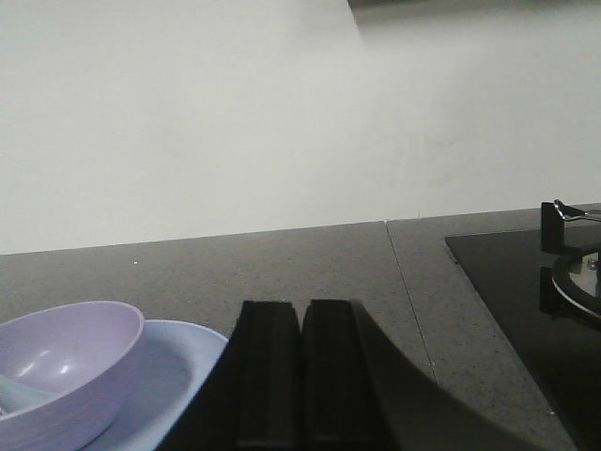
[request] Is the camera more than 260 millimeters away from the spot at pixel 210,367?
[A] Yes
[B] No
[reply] A
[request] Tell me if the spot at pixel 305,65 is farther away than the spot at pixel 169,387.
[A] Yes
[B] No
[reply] A
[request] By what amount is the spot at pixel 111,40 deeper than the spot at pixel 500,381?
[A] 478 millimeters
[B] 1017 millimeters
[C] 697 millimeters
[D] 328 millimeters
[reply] D
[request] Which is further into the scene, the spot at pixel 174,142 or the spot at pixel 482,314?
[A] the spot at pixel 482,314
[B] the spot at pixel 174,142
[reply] B
